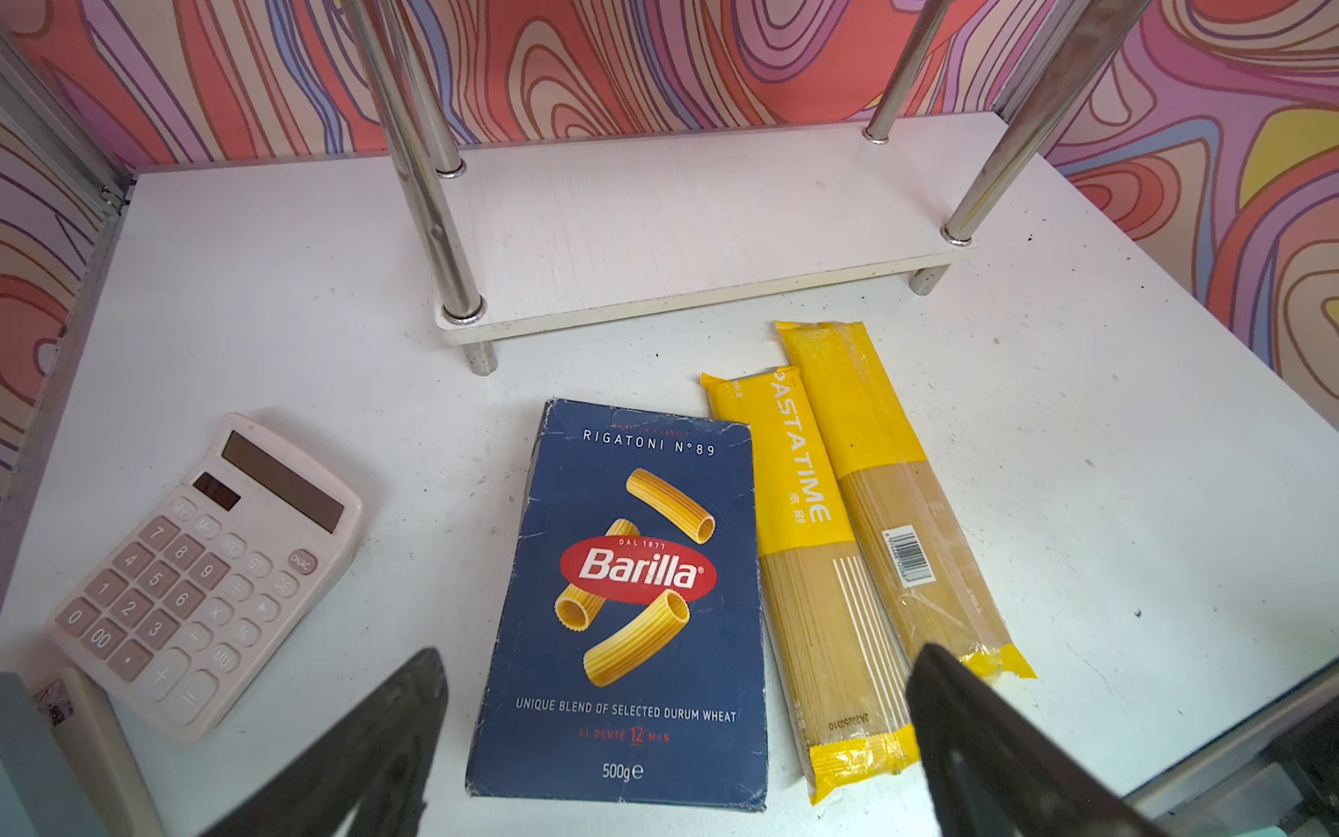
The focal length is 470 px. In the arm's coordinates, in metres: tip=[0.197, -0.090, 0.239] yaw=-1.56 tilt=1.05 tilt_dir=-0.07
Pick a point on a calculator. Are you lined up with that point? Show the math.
Calculator: pixel (203, 572)
Going straight down, the gripper lands at: (624, 717)
Error right in the picture ≈ -0.251 m
Error up in the picture ≈ 0.073 m
Picture right, in the arm's axes = (cos(yaw), sin(yaw)) = (cos(-1.56), sin(-1.56)) = (0.011, -1.000)
Picture up, in the arm's axes = (-sin(yaw), cos(yaw)) = (1.000, 0.011)
Move = error right × picture right + error up × picture up = -0.251 × (0.011, -1.000) + 0.073 × (1.000, 0.011) = (0.070, 0.252) m
New position = tip + move = (0.197, -0.090) + (0.070, 0.252) = (0.267, 0.162) m
Distance to move = √(0.070² + 0.252²) = 0.262 m
Lined up (within 0.02 m)? 0.262 ≥ 0.02, so no
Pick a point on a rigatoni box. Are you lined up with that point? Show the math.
Rigatoni box: pixel (623, 579)
Going straight down, the gripper lands at: (624, 717)
Error right in the picture ≈ -0.003 m
Error up in the picture ≈ 0.060 m
Picture right, in the arm's axes = (cos(yaw), sin(yaw)) = (cos(-1.56), sin(-1.56)) = (0.011, -1.000)
Picture up, in the arm's axes = (-sin(yaw), cos(yaw)) = (1.000, 0.011)
Move = error right × picture right + error up × picture up = -0.003 × (0.011, -1.000) + 0.060 × (1.000, 0.011) = (0.060, 0.004) m
New position = tip + move = (0.197, -0.090) + (0.060, 0.004) = (0.257, -0.086) m
Distance to move = √(0.060² + 0.004²) = 0.060 m
Lined up (within 0.02 m)? 0.060 ≥ 0.02, so no
